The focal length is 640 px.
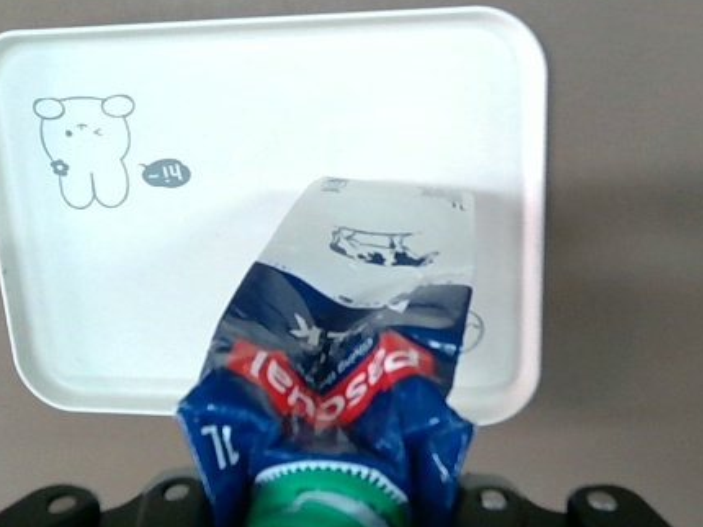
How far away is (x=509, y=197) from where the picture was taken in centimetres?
32.0

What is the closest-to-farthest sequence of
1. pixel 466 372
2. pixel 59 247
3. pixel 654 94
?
pixel 654 94 → pixel 466 372 → pixel 59 247

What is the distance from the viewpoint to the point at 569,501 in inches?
4.27

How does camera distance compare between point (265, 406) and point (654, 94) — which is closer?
point (265, 406)

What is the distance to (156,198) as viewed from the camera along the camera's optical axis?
355mm

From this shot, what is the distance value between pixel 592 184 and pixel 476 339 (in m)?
0.102

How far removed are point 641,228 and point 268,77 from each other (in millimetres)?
207

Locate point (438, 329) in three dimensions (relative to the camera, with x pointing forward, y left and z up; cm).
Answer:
(13.1, -1.8, -1.3)

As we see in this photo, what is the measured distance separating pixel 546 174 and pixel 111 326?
0.866ft

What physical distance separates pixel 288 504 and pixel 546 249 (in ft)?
0.837

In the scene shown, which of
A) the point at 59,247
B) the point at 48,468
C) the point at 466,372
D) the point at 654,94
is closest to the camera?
the point at 654,94

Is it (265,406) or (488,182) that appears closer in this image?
(265,406)

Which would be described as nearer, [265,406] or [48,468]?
[265,406]

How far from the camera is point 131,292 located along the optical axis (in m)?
0.375

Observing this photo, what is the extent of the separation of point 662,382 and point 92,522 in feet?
1.021

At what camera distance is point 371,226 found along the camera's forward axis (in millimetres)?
218

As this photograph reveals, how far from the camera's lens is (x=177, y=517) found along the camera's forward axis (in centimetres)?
11.3

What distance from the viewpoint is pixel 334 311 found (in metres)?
0.144

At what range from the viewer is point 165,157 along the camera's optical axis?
0.347 m

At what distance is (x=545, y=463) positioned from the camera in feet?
1.195

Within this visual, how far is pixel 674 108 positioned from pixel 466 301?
0.712 ft

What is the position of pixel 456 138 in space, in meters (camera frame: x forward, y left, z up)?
(0.316, -0.054, 0.064)

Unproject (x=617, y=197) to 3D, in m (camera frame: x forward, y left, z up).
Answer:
(0.316, -0.136, 0.034)
